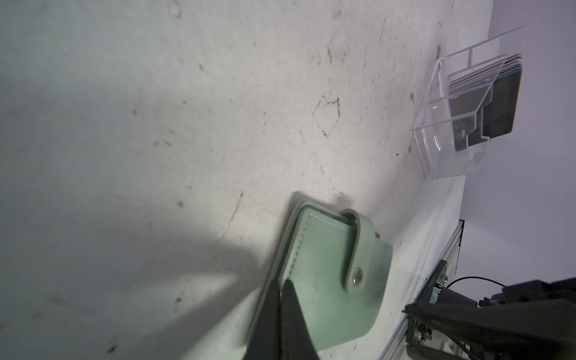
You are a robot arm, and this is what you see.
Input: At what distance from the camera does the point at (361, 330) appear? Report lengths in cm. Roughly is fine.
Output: 15
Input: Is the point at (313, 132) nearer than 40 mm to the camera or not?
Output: No
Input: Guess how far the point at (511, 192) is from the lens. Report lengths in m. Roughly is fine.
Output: 0.50
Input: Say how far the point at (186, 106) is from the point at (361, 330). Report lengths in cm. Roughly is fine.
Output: 18
